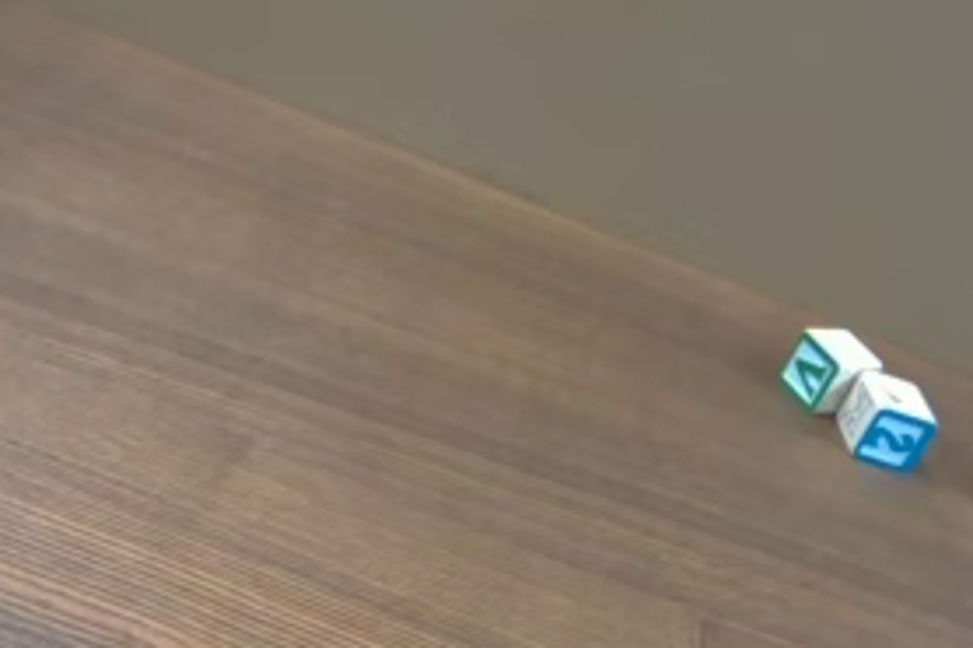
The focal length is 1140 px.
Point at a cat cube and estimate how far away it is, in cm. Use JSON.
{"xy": [887, 422], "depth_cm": 51.1}
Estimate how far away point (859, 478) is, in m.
0.50
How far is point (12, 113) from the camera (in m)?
0.51
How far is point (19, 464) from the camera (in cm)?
33.7
